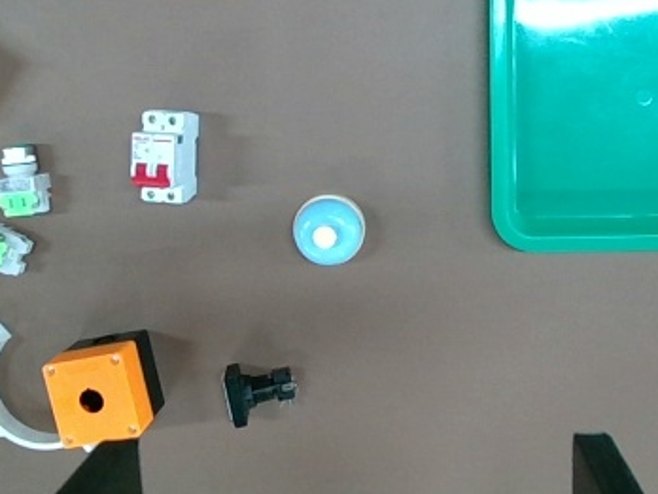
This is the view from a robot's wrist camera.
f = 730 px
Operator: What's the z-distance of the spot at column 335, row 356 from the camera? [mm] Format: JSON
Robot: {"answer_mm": 698}
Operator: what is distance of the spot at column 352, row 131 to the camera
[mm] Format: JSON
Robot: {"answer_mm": 650}
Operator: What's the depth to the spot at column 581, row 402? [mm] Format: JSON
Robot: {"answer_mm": 675}
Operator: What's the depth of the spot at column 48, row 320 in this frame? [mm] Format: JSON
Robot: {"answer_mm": 728}
